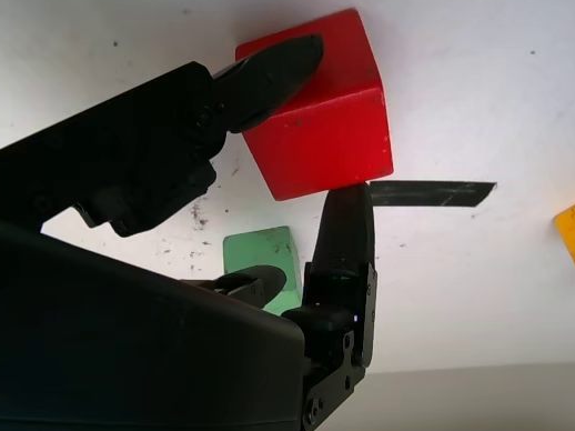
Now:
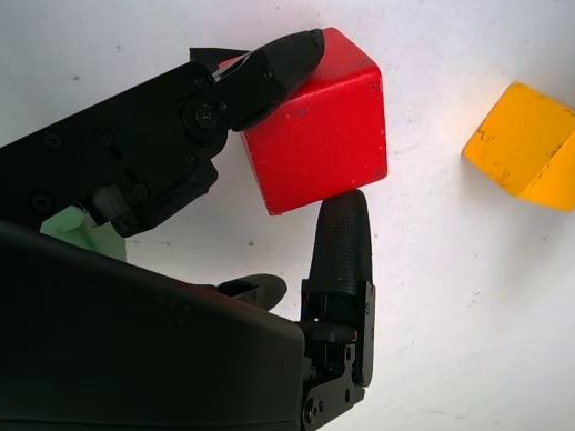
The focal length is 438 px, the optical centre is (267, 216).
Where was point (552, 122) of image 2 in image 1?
out of view
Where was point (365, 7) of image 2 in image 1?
[499, 157]
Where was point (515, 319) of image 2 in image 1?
[574, 296]
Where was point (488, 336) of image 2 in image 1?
[547, 304]
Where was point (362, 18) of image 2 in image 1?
[495, 161]
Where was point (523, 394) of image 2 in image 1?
[569, 335]
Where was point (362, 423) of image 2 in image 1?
[426, 341]
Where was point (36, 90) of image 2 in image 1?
[268, 199]
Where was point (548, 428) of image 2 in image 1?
out of view
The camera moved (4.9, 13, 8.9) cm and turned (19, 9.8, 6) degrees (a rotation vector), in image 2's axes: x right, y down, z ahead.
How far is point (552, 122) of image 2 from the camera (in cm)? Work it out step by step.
In image 1: out of view, so can't triangulate
Depth by eye ≈ 20.7 cm
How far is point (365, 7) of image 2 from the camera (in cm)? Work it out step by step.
In image 1: (499, 157)
Lens distortion: small
Without the rotation = (499, 157) rotated by (-19, -9.8, -6) degrees = (411, 284)
Parallax in y = 284 - 7 = 277 px
Pixels from centre = 284 - 216 = 68 px
Depth = (focal length × move down - pixels from centre × move ahead) / parallax = (438 × 13 - 68 × 8.9) / 277 = (5694 - 605.2) / 277 = 5088.8 / 277 = 18.4 cm
